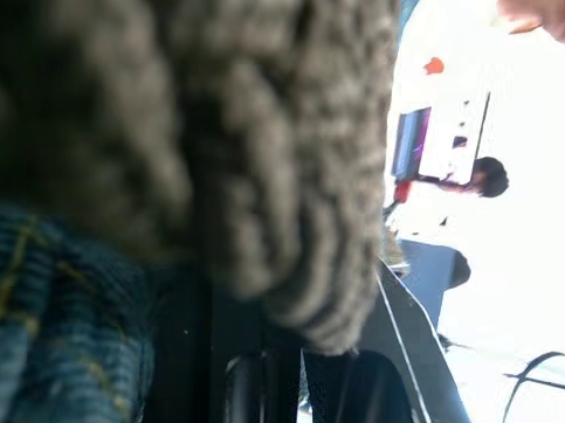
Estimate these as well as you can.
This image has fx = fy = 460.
(1) Depth reading at point (x=74, y=271)?
A: 93 mm
B: 146 mm
C: 59 mm
D: 230 mm
Solution: C: 59 mm
(2) What's the distance from my viewpoint to point (x=401, y=348)?
A: 64 mm
B: 131 mm
C: 31 mm
Solution: A: 64 mm
(3) From point (x=401, y=348), how far is point (x=323, y=379) (millimetres)? A rough figure will do.
Solution: 12 mm
(4) What is the Euclidean distance between point (x=144, y=368) and point (x=340, y=339)?
A: 55 mm
B: 29 mm
Solution: B: 29 mm
(5) At what distance from the camera does point (x=323, y=379) appear?
A: 68 mm
B: 36 mm
Solution: A: 68 mm
(6) depth of point (x=340, y=339)
A: 122 mm
B: 65 mm
C: 229 mm
Solution: B: 65 mm
(7) distance from camera to point (x=297, y=387)?
A: 105 mm
B: 71 mm
C: 48 mm
Solution: B: 71 mm
(8) I need to know if point (x=324, y=366) is closer than 35 mm to the camera.
A: No
B: Yes
Solution: A: No
